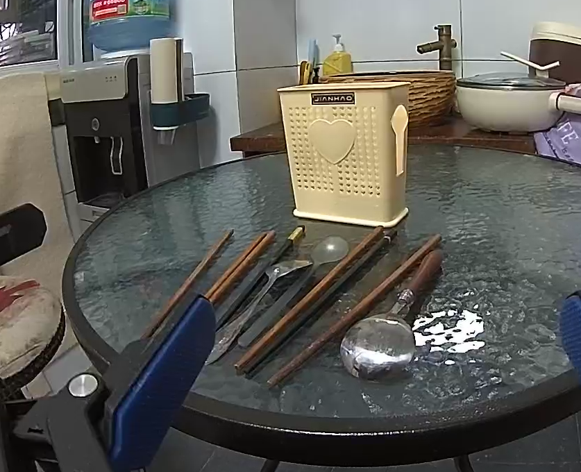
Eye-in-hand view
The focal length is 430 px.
Question: Tell me: the spot at (577, 250) or the spot at (550, 96), which is nearer the camera?
A. the spot at (550, 96)
B. the spot at (577, 250)
Answer: B.

Question: What's the camera's distance to the spot at (470, 304)?
A. 30.7 cm
B. 16.8 cm
Answer: A.

Question: Work out how far the spot at (289, 177) is from the spot at (344, 131).
A. 17.8 cm
B. 28.3 cm
Answer: B.

Question: Estimate the depth separation of the spot at (344, 131) relative to the spot at (45, 227).
A. 46.0 cm
B. 27.5 cm
C. 76.9 cm
Answer: B.

Question: Which object has the greater depth, the spot at (371, 48) or the spot at (289, 177)?
A. the spot at (371, 48)
B. the spot at (289, 177)
Answer: A.

Question: If you stretched a string from the spot at (577, 250) straight to the spot at (45, 227), how long would it be?
A. 42.9 cm
B. 9.5 cm
C. 20.2 cm
D. 91.4 cm
Answer: A.

